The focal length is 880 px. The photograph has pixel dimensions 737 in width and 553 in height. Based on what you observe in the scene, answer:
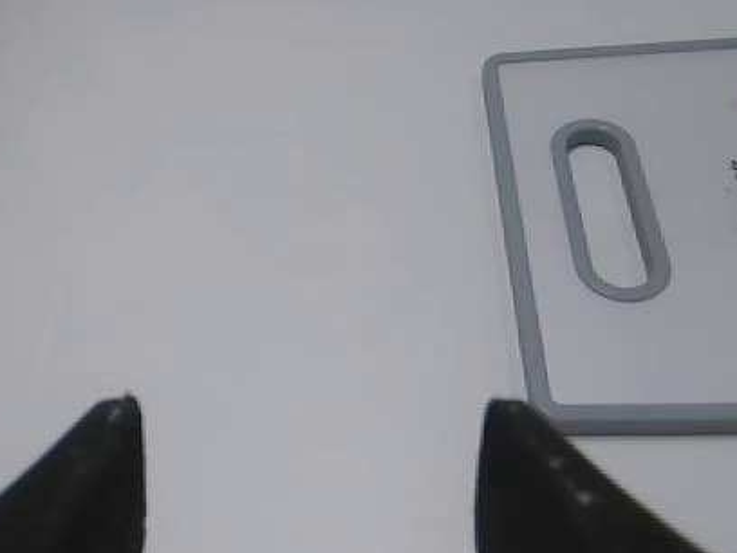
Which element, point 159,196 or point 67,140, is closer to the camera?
point 159,196

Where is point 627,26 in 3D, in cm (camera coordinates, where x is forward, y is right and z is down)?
(50.7, 14.5, -14.1)

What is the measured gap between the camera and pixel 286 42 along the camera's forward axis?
517 mm

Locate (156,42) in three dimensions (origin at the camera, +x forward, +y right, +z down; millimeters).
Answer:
(524, -129, -142)

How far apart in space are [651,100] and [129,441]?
41.2 cm

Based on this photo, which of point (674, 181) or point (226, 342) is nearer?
point (226, 342)

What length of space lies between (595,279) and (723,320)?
0.172 feet

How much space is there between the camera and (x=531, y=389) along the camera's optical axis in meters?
0.369

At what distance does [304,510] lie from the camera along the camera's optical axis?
1.136 ft

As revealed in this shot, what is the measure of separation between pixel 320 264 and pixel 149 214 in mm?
95

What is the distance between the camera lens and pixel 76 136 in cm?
47.9

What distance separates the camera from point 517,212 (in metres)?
0.425

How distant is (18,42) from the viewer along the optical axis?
533 mm

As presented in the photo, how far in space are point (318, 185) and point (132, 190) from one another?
98 mm

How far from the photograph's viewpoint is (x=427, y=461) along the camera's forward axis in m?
0.356

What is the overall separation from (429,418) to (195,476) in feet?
0.317

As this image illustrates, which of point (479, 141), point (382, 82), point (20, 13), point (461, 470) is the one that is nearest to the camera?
point (461, 470)

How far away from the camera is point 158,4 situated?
548 millimetres

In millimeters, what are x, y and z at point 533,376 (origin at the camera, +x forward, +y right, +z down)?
(373, 67, 41)

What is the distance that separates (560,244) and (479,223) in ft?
0.127

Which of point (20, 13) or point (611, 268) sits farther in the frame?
point (20, 13)

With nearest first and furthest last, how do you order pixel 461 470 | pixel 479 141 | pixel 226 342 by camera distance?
pixel 461 470, pixel 226 342, pixel 479 141

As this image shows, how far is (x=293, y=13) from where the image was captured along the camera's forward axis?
53.3 cm
